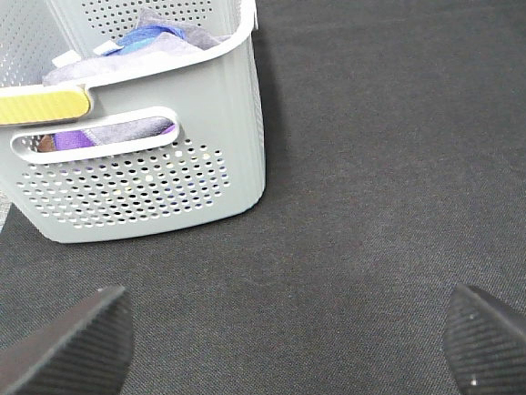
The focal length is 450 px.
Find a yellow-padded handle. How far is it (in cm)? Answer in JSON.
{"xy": [46, 105], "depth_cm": 28.6}
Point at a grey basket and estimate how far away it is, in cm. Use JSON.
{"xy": [137, 173], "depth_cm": 35.5}
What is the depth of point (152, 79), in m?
0.289
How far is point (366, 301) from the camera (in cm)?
37.2
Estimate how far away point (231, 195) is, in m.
0.406
